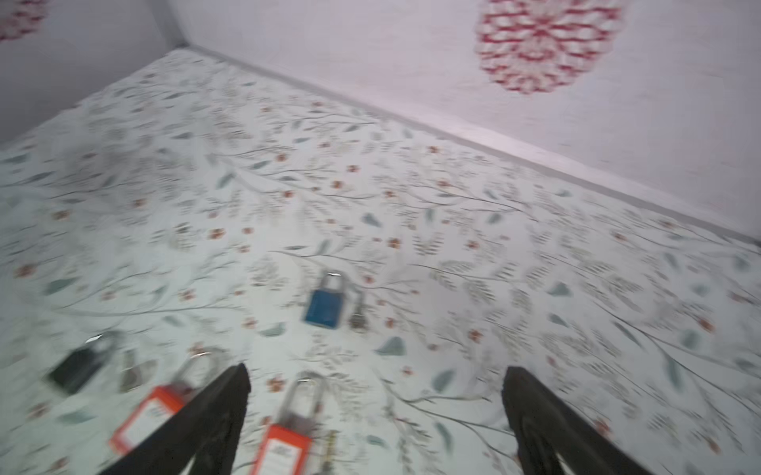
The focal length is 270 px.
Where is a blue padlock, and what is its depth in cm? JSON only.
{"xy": [323, 310], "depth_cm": 29.5}
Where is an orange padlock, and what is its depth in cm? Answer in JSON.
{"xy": [286, 442], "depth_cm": 22.9}
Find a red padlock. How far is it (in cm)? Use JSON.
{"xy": [167, 398], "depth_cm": 24.0}
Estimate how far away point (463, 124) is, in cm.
50.8
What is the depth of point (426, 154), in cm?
46.0
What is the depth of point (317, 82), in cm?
56.8
